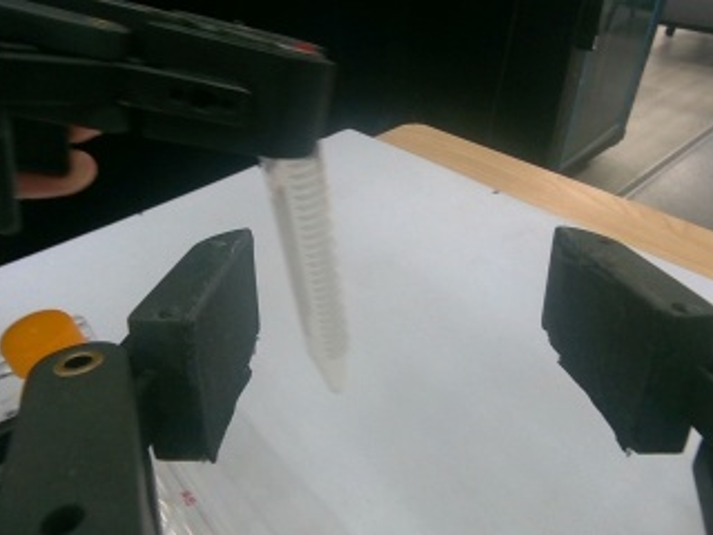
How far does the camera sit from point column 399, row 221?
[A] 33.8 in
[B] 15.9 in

[B] 15.9 in

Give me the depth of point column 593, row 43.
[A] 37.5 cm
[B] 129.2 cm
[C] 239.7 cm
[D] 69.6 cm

[B] 129.2 cm

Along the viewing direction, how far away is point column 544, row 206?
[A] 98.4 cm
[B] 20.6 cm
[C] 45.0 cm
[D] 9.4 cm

[C] 45.0 cm

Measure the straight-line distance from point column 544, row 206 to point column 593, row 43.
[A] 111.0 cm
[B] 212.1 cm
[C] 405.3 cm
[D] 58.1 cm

[A] 111.0 cm

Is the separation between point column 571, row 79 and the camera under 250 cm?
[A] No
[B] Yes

[B] Yes

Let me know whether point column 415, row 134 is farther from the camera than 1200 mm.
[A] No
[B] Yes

[A] No

